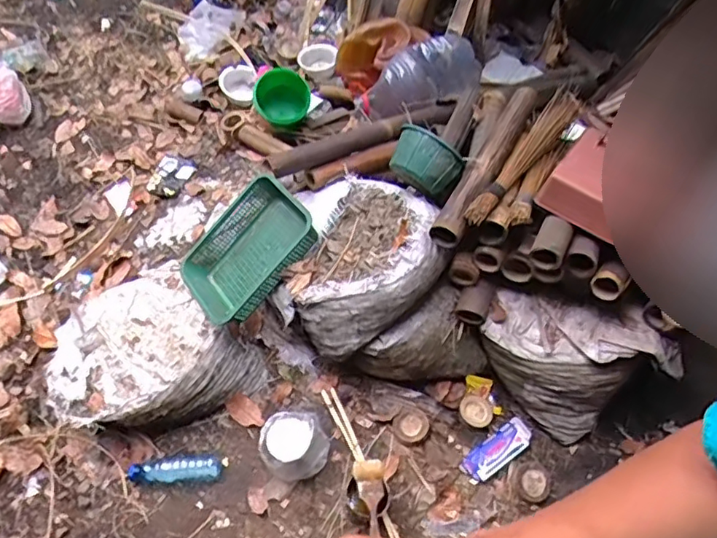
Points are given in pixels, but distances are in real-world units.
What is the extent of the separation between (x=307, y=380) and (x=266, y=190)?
0.522 m

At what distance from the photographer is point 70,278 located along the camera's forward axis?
5.447 feet

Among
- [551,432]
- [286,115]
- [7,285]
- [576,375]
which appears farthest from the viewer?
[286,115]

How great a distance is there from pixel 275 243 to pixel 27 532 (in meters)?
0.897

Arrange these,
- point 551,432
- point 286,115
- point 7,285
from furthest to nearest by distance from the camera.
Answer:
1. point 286,115
2. point 7,285
3. point 551,432

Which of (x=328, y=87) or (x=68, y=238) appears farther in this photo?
(x=328, y=87)

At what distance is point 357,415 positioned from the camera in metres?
1.538

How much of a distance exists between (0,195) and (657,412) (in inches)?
77.10

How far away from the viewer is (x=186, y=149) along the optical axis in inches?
72.61

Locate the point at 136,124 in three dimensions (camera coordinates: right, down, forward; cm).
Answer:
(-72.0, -46.9, 187.4)

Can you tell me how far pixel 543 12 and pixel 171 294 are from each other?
5.513 feet

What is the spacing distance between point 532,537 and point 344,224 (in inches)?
45.82

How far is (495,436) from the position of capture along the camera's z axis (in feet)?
4.919

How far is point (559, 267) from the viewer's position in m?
1.236

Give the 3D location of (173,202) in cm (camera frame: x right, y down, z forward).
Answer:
(-55.8, -20.1, 173.9)

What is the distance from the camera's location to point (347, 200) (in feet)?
4.880

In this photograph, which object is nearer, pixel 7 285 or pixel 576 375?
pixel 576 375

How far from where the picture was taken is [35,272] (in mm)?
1669

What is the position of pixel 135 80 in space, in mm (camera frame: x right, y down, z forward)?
(-749, -633, 1943)

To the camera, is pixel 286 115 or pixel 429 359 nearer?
pixel 429 359

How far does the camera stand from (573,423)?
57.10 inches

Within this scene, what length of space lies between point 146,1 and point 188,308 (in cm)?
125.7
